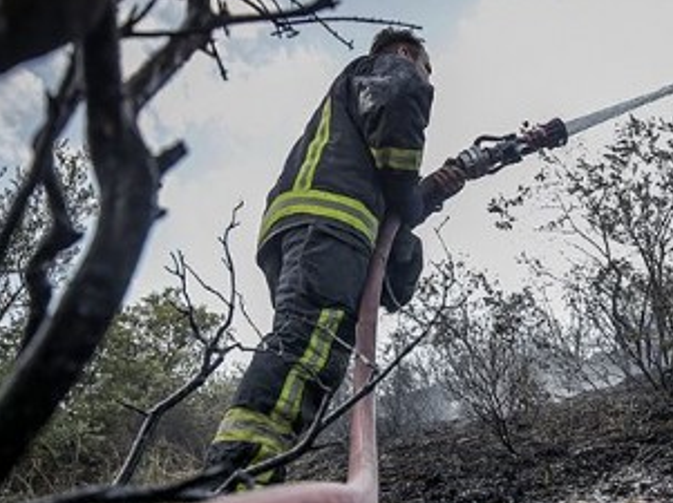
- Please determine whether point (19,399) is closer to the camera than the firefighter at (332,244). Return a boolean.
- true
- how far is the firefighter at (332,244) from the firefighter's trousers at (296,345) in real life
Roughly is fine.
- 0.4 metres
- Along the viewing direction, how far away is point (401,141)? Roughly is fine.
- 2.7 metres
- Guess how far the firefighter's trousers at (296,345) is from the lens. Roughly is fine.
- 2.4 metres
